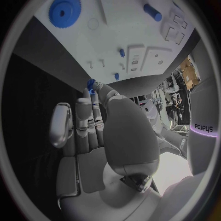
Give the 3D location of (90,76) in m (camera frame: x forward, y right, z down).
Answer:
(0.242, -0.076, -0.116)

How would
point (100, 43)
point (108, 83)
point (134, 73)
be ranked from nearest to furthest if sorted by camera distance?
point (100, 43)
point (134, 73)
point (108, 83)

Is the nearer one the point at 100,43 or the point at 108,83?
the point at 100,43

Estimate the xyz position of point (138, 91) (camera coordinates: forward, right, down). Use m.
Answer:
(0.515, 0.274, -0.134)

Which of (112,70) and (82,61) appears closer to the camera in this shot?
(82,61)

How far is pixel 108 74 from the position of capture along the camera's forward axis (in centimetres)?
25.2

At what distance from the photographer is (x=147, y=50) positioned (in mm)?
141

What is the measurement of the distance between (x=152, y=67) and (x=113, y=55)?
0.19m

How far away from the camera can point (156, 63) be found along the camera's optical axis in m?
0.18

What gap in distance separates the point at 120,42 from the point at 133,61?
0.270 feet

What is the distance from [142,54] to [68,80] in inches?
12.06

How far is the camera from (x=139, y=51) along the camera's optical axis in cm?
14.2

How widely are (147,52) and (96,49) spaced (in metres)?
0.16

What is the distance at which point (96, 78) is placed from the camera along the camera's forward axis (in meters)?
0.26

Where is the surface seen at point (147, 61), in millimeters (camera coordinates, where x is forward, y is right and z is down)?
(182, 147, -149)

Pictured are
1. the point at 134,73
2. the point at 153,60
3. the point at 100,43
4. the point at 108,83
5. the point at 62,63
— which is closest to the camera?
the point at 100,43

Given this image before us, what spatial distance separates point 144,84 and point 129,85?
121 mm

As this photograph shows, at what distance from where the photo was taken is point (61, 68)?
16.2 centimetres

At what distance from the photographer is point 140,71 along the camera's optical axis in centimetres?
24.4

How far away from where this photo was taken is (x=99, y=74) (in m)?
0.25

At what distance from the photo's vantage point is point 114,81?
1.017ft

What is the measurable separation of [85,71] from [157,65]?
11.85 inches

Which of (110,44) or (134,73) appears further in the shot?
(134,73)
